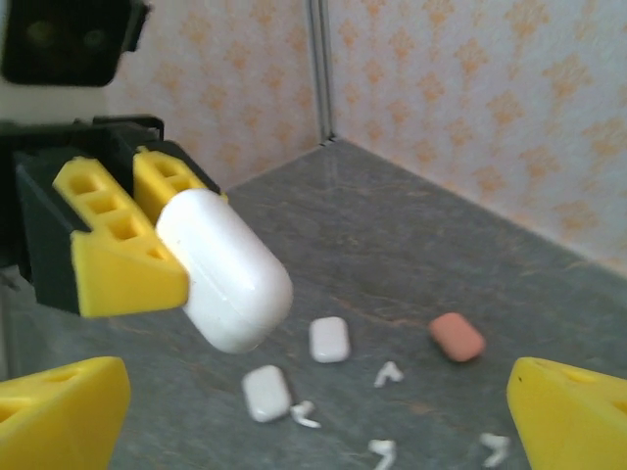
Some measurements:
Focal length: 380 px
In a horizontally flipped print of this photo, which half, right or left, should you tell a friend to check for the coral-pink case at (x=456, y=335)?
left
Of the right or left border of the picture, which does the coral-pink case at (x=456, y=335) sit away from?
left
